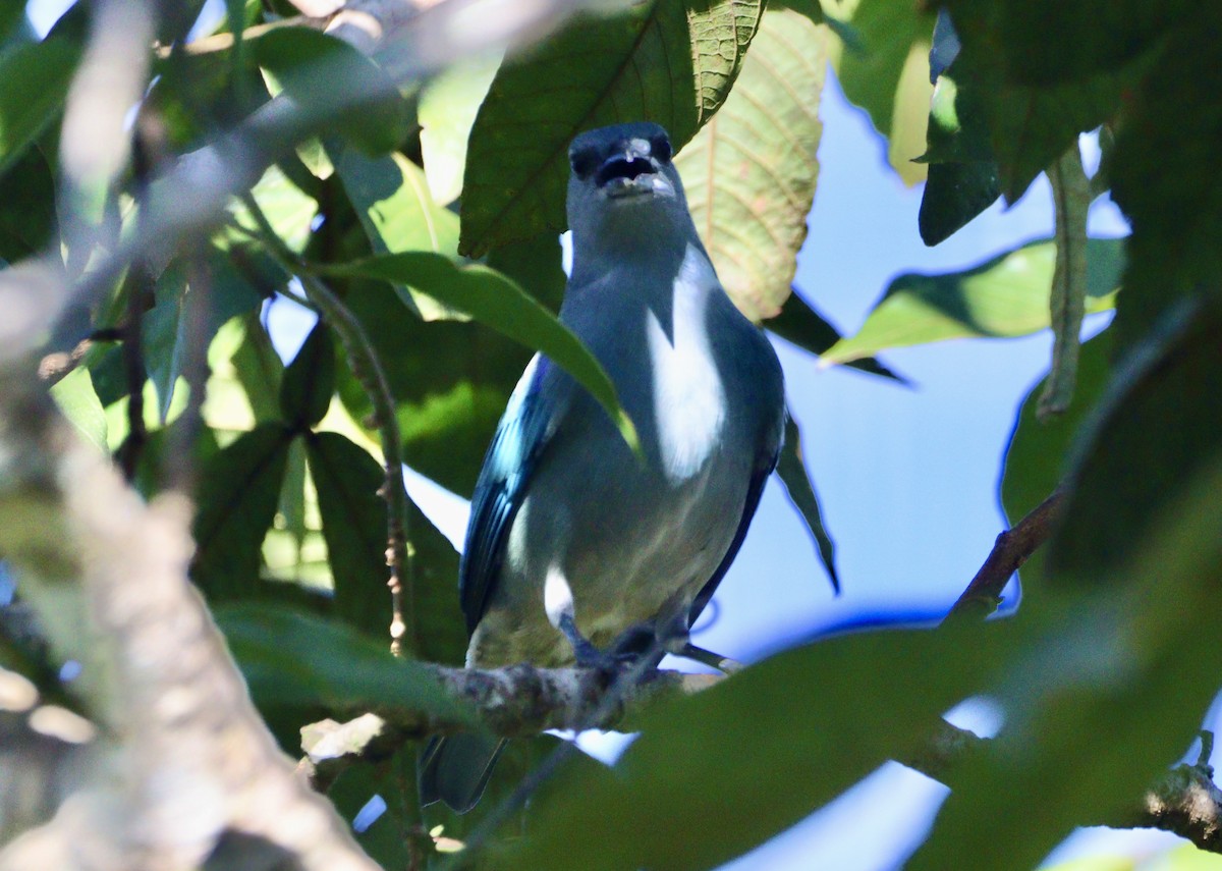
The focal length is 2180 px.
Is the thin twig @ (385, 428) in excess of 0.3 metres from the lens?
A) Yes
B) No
A)

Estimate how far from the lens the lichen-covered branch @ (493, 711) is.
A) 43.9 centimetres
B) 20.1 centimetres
A)

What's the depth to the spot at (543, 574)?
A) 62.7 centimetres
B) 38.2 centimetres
A)

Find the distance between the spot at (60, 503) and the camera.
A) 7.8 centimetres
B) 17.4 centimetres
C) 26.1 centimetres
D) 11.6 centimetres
C)

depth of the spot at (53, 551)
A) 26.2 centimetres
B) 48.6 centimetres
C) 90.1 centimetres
A)

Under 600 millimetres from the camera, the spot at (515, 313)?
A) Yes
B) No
A)

